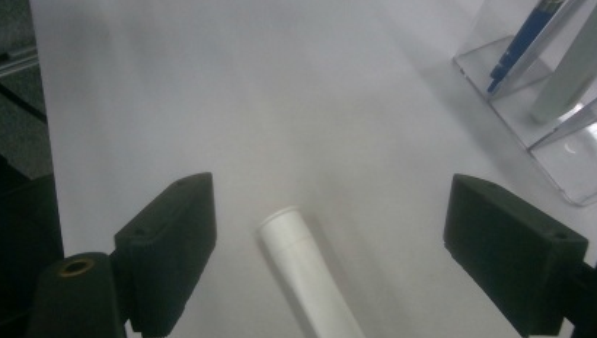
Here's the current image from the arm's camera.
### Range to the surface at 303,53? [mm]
235 millimetres

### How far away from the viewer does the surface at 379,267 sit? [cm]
17.4 centimetres

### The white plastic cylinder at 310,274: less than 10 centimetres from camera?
No

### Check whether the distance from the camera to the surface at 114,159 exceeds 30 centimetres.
No

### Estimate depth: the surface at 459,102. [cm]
21.4 centimetres

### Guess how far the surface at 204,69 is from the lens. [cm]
23.2 centimetres

